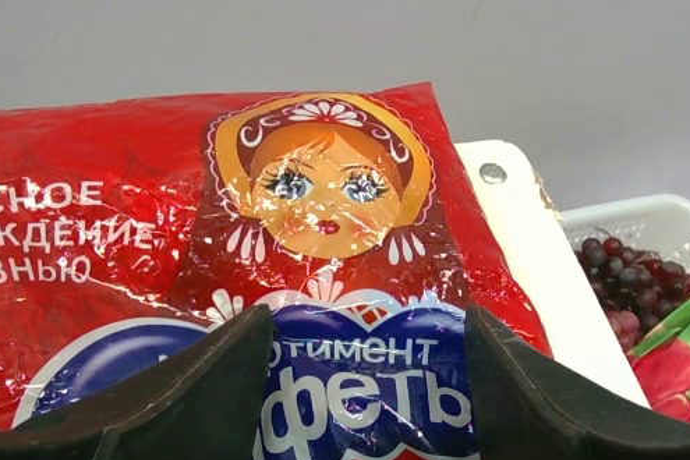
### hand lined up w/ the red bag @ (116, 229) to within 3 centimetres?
no

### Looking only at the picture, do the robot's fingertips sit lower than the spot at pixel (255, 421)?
No.

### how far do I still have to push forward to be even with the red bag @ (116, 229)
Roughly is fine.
Still 0.02 metres.

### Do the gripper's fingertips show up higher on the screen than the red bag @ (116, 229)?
No.

